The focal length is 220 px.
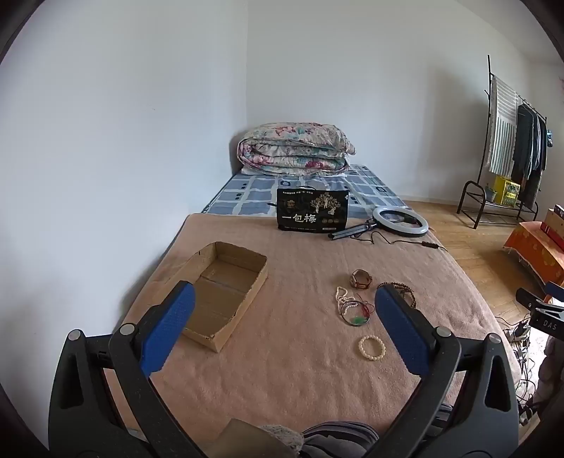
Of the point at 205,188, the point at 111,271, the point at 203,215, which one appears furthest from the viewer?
the point at 205,188

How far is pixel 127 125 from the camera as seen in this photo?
0.39m

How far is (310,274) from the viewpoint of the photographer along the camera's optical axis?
21.96 inches

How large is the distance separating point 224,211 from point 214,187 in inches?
9.37

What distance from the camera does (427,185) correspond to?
72.55 inches

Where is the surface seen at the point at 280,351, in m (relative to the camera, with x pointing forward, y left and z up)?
(0.361, 0.004, -0.248)

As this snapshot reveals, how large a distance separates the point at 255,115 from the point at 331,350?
174.4cm

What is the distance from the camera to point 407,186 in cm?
187.2

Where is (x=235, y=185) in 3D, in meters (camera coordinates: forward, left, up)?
(1.226, 0.274, 0.211)

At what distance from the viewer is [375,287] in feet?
1.67

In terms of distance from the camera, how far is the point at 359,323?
1.351 feet

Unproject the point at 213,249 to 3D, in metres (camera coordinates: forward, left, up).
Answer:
(0.570, 0.188, -0.076)

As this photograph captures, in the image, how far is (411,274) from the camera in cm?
54.3

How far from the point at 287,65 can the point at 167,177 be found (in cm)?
144.5

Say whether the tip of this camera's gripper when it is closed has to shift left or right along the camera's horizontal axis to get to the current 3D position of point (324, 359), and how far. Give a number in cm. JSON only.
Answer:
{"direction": "right", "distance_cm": 7.8}

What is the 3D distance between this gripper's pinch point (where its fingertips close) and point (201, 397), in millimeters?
329

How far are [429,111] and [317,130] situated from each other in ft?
4.18

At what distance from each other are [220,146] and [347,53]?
1.34 m

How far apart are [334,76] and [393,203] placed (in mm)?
1176

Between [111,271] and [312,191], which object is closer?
[111,271]

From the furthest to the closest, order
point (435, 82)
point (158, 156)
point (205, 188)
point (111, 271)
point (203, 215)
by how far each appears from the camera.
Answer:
point (435, 82) > point (205, 188) > point (203, 215) > point (158, 156) > point (111, 271)

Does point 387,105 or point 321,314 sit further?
point 387,105

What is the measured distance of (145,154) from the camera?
49.6cm

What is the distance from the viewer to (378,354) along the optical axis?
13.36 inches

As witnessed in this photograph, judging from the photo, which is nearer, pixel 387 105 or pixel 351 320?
pixel 351 320

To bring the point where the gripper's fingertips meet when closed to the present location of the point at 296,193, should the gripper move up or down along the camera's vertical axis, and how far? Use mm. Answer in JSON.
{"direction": "up", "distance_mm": 125}

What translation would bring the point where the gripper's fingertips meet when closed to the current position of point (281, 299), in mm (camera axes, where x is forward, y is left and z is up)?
(351, 3, -147)
